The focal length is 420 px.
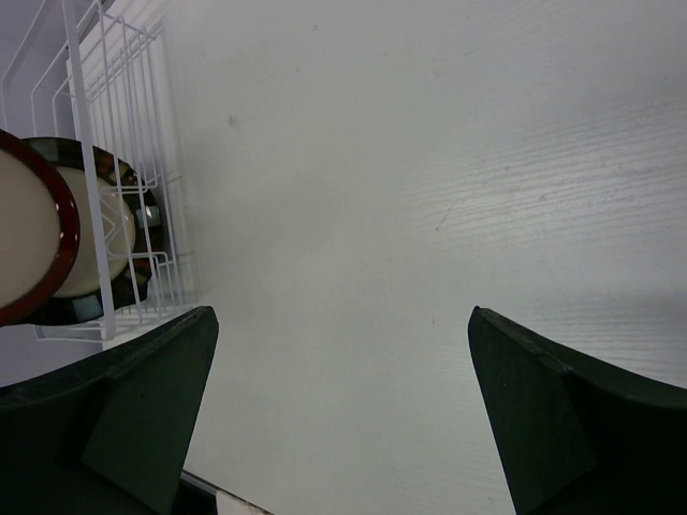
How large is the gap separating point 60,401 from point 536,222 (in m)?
0.257

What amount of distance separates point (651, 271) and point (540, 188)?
0.074 metres

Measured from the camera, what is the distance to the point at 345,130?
0.353 metres

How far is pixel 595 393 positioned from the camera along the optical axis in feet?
0.240

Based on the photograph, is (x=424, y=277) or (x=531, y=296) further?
(x=424, y=277)

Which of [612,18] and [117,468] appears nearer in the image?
[117,468]

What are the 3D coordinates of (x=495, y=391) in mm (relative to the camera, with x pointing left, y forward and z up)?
(-45, 122, -39)

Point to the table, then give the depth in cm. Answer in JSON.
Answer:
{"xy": [429, 161], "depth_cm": 30.4}

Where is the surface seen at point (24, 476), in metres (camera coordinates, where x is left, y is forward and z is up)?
(0.047, 0.062, -0.033)

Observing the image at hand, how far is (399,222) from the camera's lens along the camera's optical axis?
32.5cm

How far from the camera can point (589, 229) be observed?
0.788 feet

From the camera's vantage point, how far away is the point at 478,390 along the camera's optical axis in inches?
11.53

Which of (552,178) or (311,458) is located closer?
(552,178)

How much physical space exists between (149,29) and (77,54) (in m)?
0.137

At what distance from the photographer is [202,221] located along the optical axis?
51.1 centimetres

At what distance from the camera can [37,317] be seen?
0.489 m

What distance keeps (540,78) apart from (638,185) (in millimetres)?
83

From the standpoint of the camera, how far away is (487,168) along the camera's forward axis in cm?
27.7
